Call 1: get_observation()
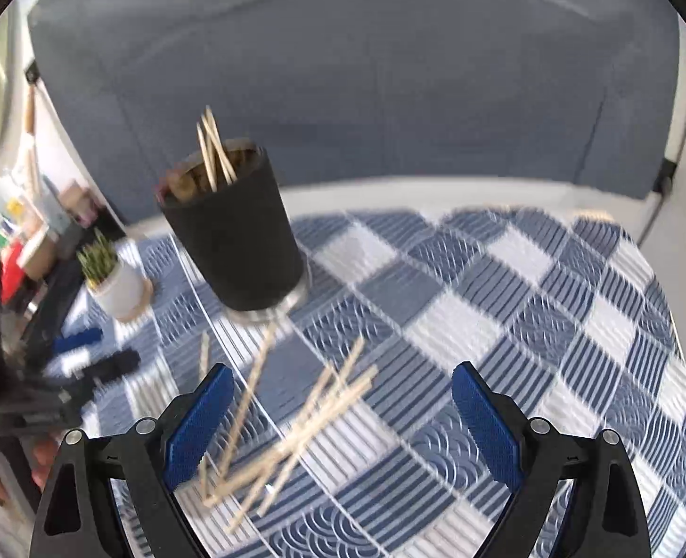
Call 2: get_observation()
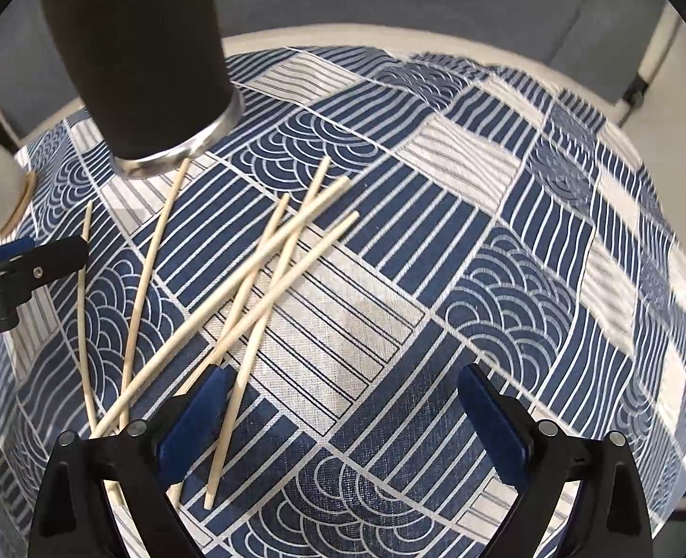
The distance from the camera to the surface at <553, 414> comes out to 111 millimetres.
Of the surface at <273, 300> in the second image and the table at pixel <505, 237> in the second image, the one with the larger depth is the table at pixel <505, 237> in the second image.
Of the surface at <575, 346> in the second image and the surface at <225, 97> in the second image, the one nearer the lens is the surface at <575, 346> in the second image.
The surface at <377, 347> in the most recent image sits 123 millimetres from the camera.
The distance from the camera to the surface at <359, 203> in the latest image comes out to 152 millimetres.
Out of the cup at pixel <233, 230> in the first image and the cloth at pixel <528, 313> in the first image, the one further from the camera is the cloth.
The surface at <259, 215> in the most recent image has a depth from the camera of 146 millimetres.
